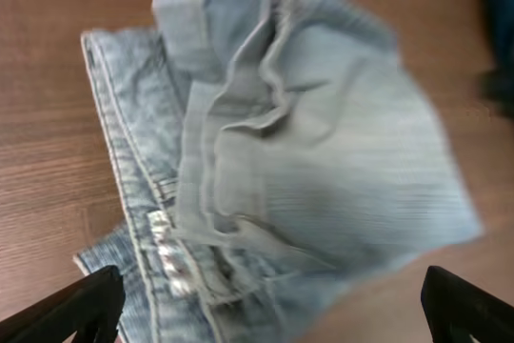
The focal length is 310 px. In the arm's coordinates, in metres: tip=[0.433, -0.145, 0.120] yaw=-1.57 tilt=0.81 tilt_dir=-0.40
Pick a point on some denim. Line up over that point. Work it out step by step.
Denim: at (290, 185)
Where the gripper would land: (208, 270)
Gap right in the picture ~ 0.050 m
Gap up in the picture ~ 0.056 m
Picture right, in the arm's axes = (cos(yaw), sin(yaw)) = (cos(-1.57), sin(-1.57)) = (0.001, -1.000)
Picture up, in the arm's axes = (-sin(yaw), cos(yaw)) = (1.000, 0.001)
Move = gap right * picture right + gap up * picture up = 0.050 * (0.001, -1.000) + 0.056 * (1.000, 0.001) = (0.056, -0.050) m
Goal = tip + move = (0.433, -0.145) + (0.056, -0.050) = (0.489, -0.195) m
Length of the move = sqrt(0.056**2 + (-0.050)**2) = 0.075 m
Already lined up (within 0.02 m)? 0.075 >= 0.02, so no
